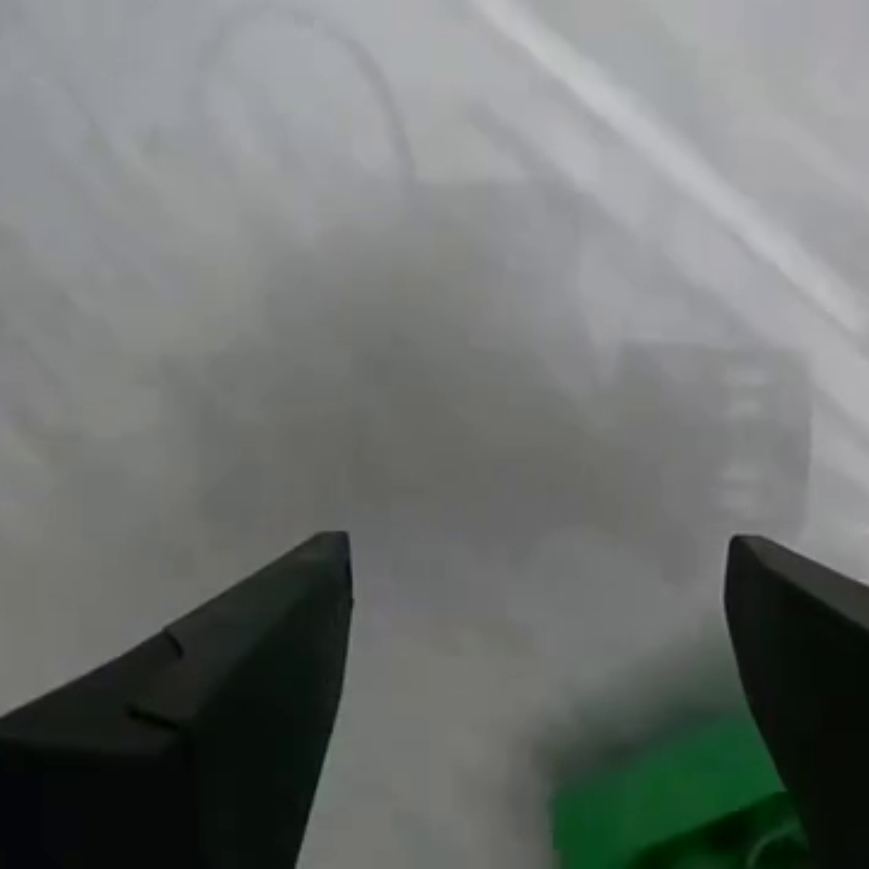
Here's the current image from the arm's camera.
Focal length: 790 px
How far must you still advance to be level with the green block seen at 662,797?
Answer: 0.006 metres
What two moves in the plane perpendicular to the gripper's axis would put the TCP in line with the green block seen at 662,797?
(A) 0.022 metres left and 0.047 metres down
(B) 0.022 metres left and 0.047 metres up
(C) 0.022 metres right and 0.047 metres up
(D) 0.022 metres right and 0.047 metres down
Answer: (D) 0.022 metres right and 0.047 metres down
